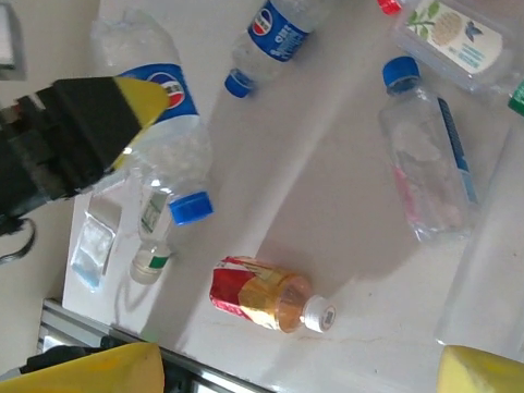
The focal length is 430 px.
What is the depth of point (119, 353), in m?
0.09
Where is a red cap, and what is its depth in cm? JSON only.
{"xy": [387, 0], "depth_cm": 39.3}
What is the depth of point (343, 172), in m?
0.43
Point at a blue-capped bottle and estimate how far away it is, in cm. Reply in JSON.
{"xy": [300, 2], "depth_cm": 42.3}
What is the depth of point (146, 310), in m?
0.60
